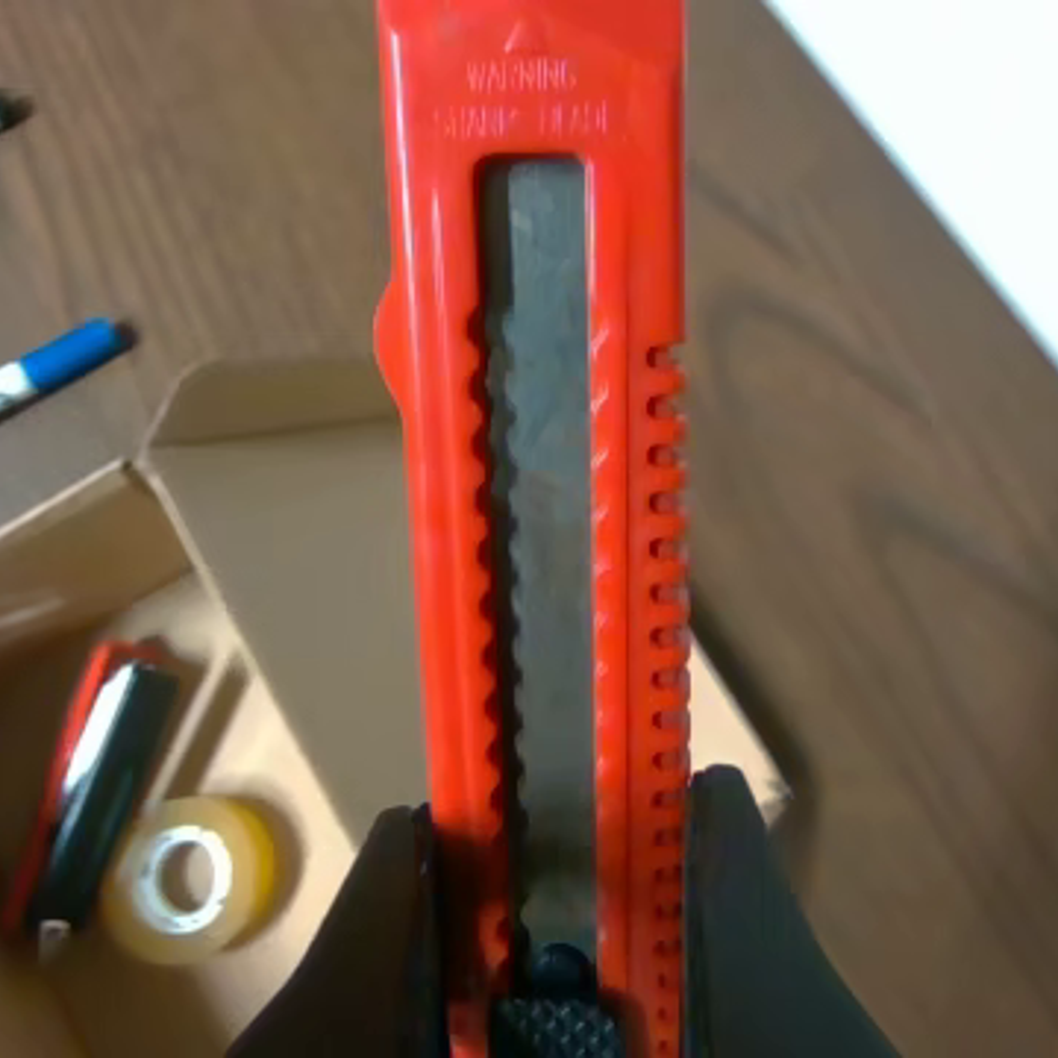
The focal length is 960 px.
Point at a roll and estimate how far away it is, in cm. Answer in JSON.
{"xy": [174, 927], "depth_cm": 33.3}
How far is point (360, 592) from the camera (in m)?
0.311
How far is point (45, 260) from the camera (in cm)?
41.5
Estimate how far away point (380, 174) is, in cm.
42.6
